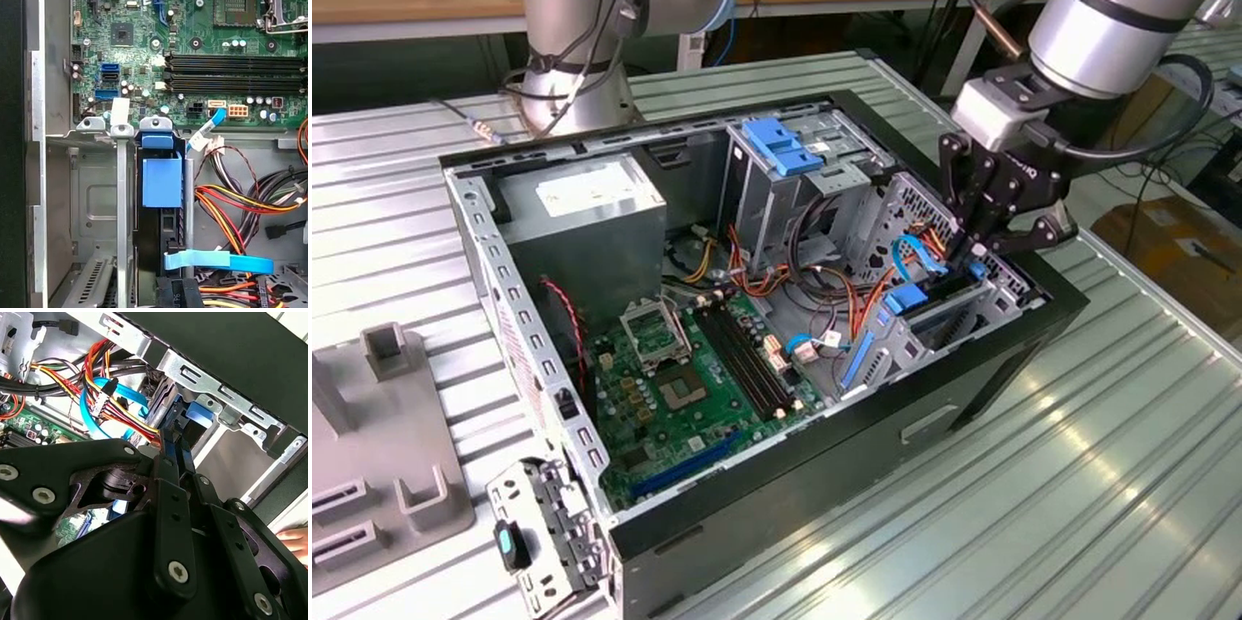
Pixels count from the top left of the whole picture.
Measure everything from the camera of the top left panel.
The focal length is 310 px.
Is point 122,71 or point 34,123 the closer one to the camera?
point 34,123

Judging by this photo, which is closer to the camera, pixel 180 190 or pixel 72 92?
pixel 180 190

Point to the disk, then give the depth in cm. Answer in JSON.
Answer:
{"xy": [160, 183], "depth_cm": 16.7}

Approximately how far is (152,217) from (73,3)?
0.777 feet

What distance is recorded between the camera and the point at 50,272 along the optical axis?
0.229 meters

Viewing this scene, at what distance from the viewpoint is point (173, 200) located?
167mm

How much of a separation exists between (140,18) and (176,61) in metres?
0.055

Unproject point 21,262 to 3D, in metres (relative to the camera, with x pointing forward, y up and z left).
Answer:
(0.149, -0.052, 0.064)

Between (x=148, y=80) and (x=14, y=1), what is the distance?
0.169 meters

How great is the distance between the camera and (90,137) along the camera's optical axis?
0.195 meters

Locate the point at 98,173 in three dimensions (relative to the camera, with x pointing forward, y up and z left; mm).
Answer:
(319, -20, 56)

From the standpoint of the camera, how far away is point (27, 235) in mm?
151

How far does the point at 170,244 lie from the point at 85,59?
0.210 meters

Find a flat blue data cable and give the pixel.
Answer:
[222, 260]

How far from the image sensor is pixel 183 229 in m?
0.176

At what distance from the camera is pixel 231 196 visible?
0.844 ft

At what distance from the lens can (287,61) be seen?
306 mm

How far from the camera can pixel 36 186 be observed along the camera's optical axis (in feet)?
0.512

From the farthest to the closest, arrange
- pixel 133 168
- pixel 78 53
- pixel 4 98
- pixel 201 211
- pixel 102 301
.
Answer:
1. pixel 201 211
2. pixel 78 53
3. pixel 102 301
4. pixel 133 168
5. pixel 4 98
